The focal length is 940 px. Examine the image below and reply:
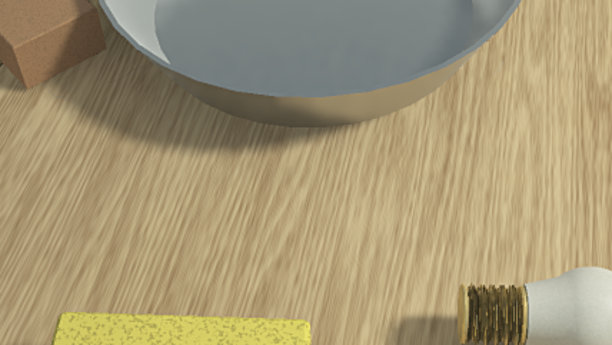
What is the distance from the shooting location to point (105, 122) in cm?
50.1

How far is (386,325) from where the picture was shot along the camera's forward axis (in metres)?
0.412

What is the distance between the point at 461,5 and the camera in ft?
1.804

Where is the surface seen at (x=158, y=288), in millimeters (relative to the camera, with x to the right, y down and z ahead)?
(-68, 53, 429)

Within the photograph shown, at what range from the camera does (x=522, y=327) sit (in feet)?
1.240

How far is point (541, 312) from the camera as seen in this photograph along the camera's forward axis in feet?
1.230

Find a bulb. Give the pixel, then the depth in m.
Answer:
(558, 317), 0.373 m

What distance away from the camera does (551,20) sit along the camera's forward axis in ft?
1.785

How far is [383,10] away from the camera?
1.800 ft

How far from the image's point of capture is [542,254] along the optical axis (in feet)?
1.427

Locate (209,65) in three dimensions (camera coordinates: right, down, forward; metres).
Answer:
(-0.053, -0.059, 0.522)
